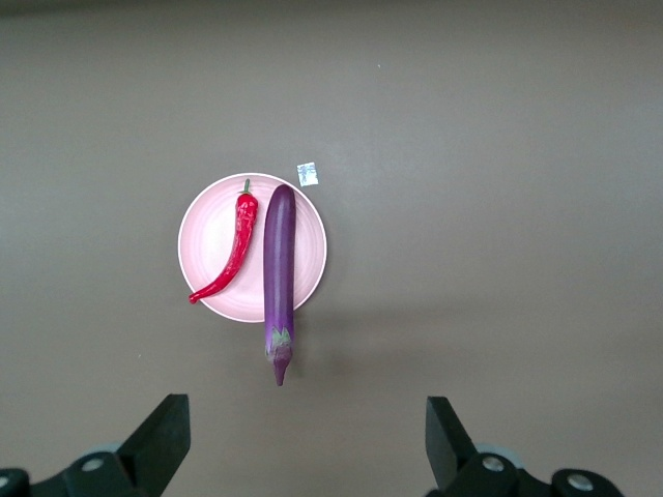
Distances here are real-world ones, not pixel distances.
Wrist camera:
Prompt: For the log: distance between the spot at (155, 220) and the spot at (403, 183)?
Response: ~34.7 centimetres.

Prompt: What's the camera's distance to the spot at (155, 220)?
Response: ~55.9 centimetres.

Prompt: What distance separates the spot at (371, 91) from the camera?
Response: ~53.8 centimetres.

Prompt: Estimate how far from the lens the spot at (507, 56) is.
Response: ~52.9 centimetres.

